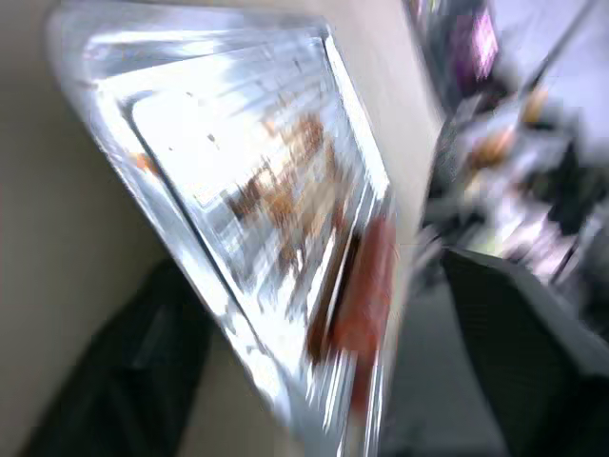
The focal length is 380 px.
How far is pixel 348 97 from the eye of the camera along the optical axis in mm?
210

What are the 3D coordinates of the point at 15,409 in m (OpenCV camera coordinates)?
(-0.053, 0.033, 0.067)

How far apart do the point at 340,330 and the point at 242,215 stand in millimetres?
53

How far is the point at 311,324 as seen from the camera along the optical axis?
11.9 cm

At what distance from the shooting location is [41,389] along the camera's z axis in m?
0.07

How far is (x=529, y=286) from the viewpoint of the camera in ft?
0.23

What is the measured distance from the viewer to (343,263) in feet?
0.50

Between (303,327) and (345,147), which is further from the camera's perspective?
(345,147)

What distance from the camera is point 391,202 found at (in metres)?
0.23

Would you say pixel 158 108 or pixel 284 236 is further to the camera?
pixel 284 236

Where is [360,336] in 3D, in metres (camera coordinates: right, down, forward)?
(0.018, 0.035, 0.122)

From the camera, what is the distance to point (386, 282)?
0.15 m

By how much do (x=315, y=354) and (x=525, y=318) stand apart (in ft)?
0.21

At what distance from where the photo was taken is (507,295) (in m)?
0.07

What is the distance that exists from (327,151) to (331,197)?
0.075 ft

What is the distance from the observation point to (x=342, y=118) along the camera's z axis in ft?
0.64

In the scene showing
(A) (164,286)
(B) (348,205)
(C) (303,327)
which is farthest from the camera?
(B) (348,205)

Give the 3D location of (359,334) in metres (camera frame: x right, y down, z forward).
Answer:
(0.018, 0.034, 0.122)

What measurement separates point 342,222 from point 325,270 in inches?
1.29

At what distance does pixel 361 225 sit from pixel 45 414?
0.464 ft

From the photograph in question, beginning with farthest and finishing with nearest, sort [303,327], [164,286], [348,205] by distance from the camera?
[348,205] → [303,327] → [164,286]

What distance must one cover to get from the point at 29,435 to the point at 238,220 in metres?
0.06

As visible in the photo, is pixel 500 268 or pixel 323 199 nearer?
pixel 500 268
